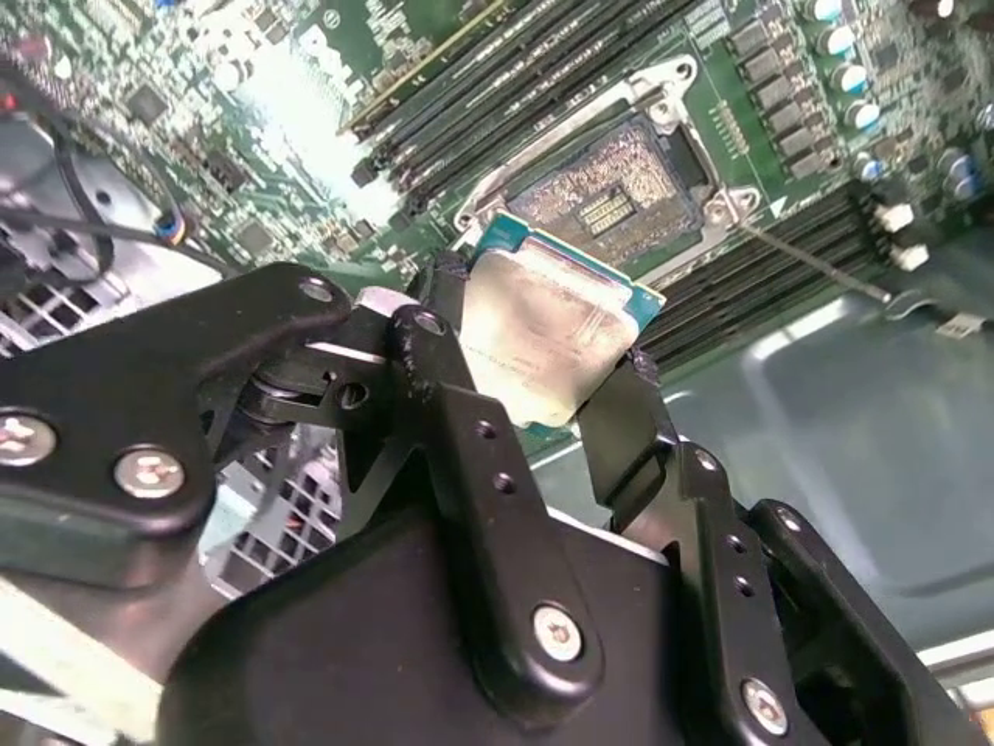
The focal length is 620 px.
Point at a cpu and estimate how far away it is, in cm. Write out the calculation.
Position in the image: (550, 334)
Edge pixels: (465, 292), (610, 370)
Span in pixels = √((610 - 465)² + (370 - 292)²) = 165 px
Real span ≈ 4.0 cm
Depth = focal length × real span / span in pixels = 620 × 4.0 / 165 = 15.0 cm
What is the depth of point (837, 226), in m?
0.239
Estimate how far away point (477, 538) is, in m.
0.068
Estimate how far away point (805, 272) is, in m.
0.252
